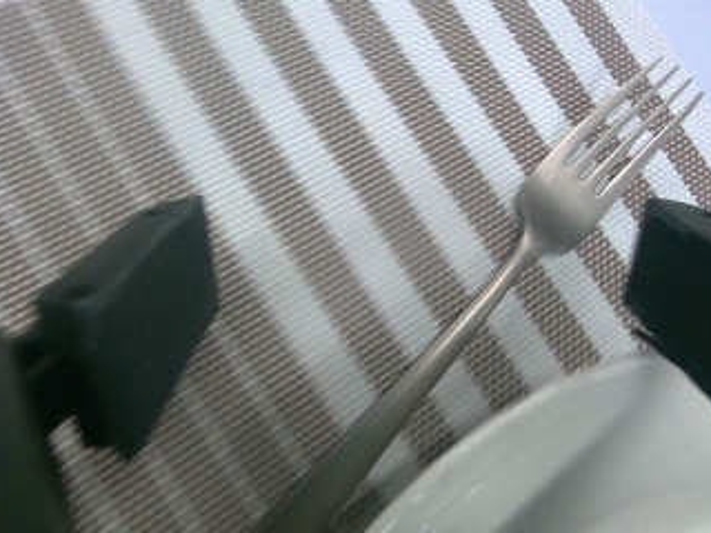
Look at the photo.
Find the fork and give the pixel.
<498, 289>

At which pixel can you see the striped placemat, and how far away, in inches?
<287, 189>, 4.7 inches

